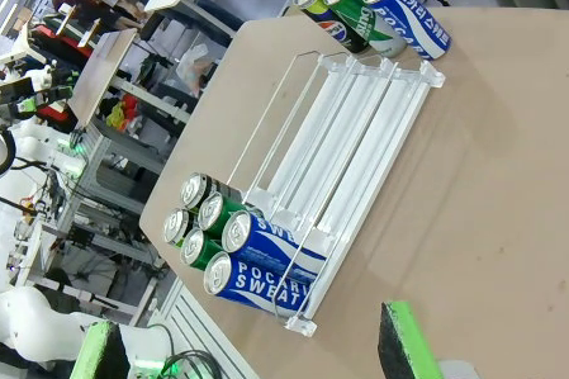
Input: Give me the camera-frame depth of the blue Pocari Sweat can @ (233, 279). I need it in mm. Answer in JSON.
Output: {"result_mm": 511}
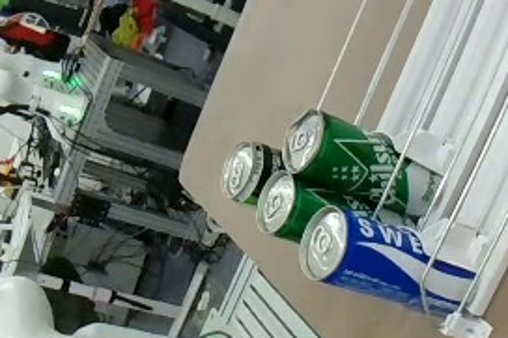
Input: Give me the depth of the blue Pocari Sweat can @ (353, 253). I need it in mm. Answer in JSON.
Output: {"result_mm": 434}
